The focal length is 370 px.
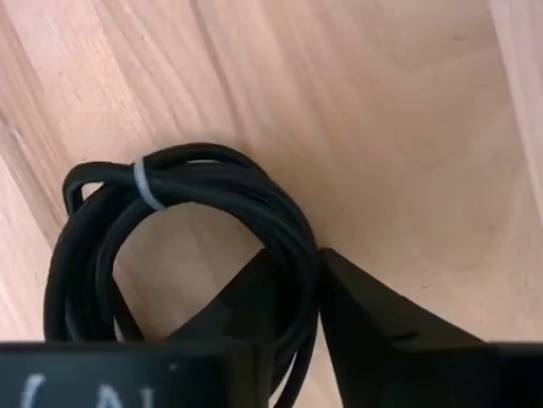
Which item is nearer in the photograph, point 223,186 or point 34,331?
point 223,186

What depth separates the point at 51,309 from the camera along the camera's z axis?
90 mm

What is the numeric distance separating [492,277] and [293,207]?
58 mm

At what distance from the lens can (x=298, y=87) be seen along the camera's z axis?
9.1 centimetres

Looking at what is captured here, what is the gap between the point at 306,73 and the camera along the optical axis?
0.294 feet

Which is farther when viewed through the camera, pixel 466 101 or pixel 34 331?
pixel 34 331

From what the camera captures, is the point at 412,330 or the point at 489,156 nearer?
the point at 412,330

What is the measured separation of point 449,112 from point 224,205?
58mm

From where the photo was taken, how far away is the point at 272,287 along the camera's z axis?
0.084m

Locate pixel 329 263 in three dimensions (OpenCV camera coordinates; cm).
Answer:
(1.5, 1.5, 9.5)

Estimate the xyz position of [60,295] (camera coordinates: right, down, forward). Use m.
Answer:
(-0.053, 0.023, 0.090)

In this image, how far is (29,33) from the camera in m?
0.093

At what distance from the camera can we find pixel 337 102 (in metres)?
0.091

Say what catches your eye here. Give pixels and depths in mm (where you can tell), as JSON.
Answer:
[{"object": "white tie", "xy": [143, 181]}, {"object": "coil", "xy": [100, 261], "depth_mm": 92}]

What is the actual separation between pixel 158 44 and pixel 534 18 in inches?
3.43

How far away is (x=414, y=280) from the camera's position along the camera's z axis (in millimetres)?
100

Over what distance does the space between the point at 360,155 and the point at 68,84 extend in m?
0.079

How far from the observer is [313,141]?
0.093 metres
